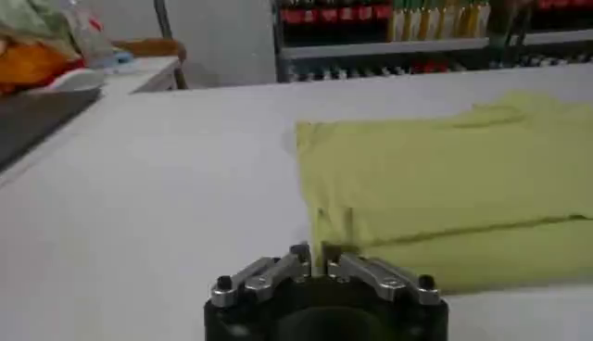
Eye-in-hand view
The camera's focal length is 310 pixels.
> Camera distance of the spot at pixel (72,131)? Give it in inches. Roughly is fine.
~19 inches.
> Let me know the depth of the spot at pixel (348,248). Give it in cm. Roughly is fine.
~25 centimetres.
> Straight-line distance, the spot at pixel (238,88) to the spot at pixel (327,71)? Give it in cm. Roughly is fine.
~90 centimetres.
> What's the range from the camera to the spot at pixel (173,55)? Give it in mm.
~1313 millimetres.
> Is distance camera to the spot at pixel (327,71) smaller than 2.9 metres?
Yep.
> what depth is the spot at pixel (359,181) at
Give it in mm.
~327 millimetres.
